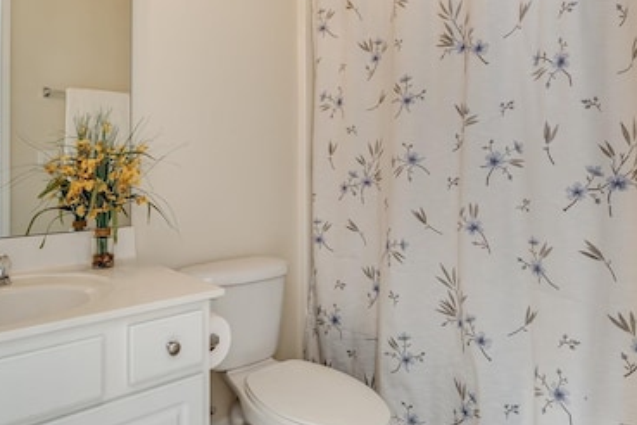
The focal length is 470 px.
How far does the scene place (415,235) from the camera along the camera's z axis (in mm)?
1676

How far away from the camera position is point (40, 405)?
0.94 metres

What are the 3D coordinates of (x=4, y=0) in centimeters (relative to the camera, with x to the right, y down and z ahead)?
(-93, -62, 123)

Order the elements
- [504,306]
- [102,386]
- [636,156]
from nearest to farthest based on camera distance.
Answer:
[102,386] < [636,156] < [504,306]

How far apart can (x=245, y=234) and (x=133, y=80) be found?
0.76 meters

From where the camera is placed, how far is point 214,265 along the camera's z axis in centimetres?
172

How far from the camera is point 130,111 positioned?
1519 mm

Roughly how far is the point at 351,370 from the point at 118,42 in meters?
1.53

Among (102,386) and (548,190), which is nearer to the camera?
(102,386)

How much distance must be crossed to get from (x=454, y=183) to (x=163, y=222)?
3.32 feet

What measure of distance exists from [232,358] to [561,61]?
139 centimetres

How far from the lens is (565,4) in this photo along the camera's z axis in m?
1.29

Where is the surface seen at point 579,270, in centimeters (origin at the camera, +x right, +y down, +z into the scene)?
(67, 14, 133)

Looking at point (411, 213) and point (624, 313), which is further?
point (411, 213)

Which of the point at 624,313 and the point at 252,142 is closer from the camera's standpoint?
the point at 624,313

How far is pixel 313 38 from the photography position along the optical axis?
2031mm

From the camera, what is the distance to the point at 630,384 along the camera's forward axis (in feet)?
4.22

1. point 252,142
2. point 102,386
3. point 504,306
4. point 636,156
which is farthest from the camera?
point 252,142

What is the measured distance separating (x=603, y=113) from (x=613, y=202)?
0.23 m

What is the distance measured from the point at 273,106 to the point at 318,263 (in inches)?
28.0

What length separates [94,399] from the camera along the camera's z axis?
102 centimetres

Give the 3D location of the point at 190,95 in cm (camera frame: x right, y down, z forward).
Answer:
(-49, -44, 169)

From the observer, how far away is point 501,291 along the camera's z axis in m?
1.48
